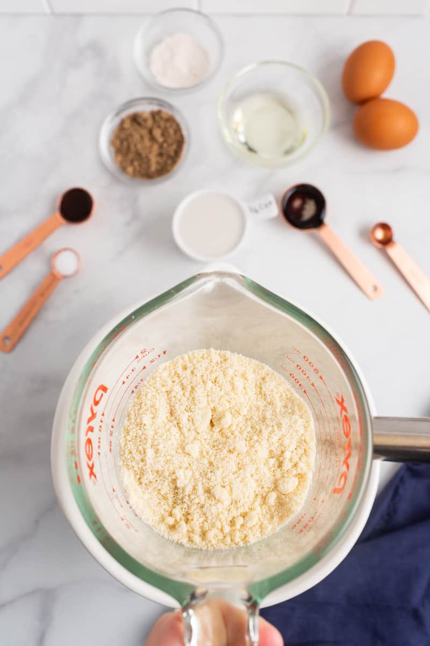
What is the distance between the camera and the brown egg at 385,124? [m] 0.692 m.
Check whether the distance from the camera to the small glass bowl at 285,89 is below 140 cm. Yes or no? Yes.
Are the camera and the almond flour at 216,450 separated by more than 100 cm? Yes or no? No.
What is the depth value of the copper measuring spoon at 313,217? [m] 0.705 m.
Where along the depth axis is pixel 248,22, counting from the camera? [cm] 73.5 cm.
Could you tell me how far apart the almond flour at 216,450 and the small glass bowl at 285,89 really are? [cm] 34.1 cm.
